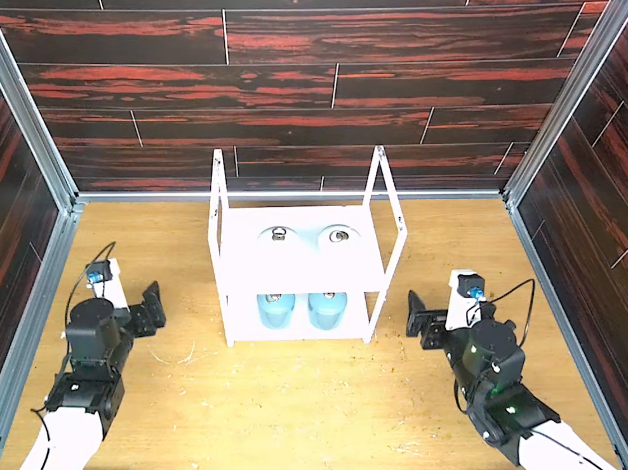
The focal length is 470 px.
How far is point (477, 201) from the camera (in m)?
1.242
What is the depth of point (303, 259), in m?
0.957
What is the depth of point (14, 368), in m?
0.980
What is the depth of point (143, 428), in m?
0.862
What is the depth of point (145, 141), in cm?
112.4
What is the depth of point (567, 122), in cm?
104.8
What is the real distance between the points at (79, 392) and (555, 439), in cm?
58.8
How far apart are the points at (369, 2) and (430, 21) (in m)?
0.125
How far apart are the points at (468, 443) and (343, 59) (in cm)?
77.6
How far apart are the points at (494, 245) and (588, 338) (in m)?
0.280
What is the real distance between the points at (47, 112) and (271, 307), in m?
0.682
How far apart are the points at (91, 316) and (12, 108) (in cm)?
63.6
